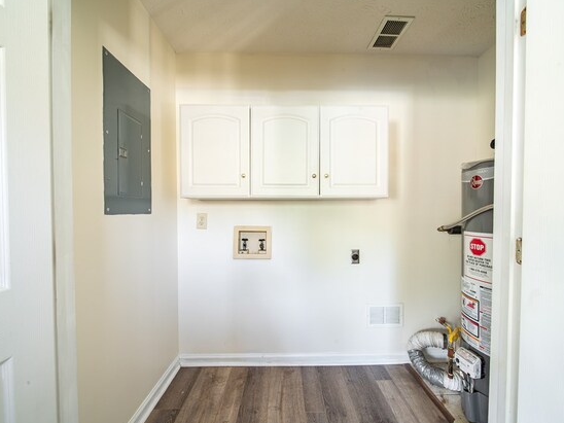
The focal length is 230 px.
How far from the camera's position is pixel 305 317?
177 cm

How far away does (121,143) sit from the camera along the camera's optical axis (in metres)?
1.19

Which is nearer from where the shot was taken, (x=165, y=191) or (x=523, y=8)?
(x=523, y=8)

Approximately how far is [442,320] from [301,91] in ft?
6.72

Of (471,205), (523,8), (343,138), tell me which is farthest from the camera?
(343,138)

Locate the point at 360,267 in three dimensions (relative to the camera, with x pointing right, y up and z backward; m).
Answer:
(0.63, -0.44, -1.76)

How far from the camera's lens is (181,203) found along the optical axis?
5.94 ft

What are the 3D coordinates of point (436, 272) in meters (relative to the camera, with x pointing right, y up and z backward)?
(1.24, -0.49, -1.74)

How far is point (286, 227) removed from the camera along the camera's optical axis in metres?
1.79

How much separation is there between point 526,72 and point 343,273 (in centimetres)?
146

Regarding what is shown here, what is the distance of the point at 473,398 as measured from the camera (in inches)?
45.5

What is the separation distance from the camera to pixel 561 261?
21.3 inches

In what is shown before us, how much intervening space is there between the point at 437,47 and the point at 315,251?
1.80 m

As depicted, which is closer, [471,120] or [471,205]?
[471,205]

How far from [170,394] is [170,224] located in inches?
44.3

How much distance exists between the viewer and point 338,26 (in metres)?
1.48

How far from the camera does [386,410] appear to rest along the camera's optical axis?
1329 millimetres

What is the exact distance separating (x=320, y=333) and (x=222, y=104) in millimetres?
1901

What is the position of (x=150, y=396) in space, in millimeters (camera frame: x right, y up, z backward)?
(-789, -1124, -1394)

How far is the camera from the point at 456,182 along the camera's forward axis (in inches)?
68.9

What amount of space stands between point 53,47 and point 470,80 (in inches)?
97.3

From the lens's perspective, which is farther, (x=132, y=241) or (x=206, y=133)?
(x=206, y=133)

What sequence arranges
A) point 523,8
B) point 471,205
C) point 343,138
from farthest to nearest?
1. point 343,138
2. point 471,205
3. point 523,8
